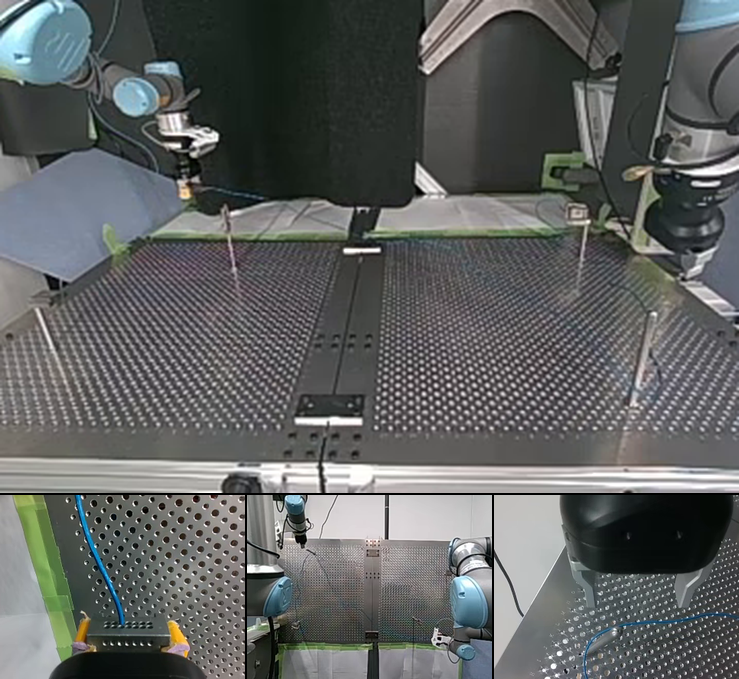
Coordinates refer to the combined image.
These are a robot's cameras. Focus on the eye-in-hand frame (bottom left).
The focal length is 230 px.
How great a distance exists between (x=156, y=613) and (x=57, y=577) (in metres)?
0.148

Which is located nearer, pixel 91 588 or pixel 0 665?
pixel 91 588

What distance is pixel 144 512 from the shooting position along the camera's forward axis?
0.294 meters

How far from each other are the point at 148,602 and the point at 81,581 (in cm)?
9.9

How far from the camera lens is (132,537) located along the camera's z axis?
0.967 feet

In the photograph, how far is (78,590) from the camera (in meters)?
0.332

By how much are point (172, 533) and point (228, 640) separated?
17.7 centimetres

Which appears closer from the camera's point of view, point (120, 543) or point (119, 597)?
point (120, 543)

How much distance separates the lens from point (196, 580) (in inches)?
12.01

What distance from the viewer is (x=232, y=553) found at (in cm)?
28.5

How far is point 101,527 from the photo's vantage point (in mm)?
294

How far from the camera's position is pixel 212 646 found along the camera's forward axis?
1.117ft

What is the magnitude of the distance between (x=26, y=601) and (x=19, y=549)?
7.8cm

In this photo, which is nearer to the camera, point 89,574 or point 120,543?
point 120,543

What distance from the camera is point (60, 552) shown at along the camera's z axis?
1.021 feet

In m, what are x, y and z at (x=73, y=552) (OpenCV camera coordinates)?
(-0.065, -0.045, 0.310)

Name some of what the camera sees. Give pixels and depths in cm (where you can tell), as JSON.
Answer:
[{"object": "table", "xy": [210, 572], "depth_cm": 29.9}, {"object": "connector", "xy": [129, 636]}]

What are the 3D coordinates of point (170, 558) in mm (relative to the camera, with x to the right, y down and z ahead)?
(62, -37, 299)
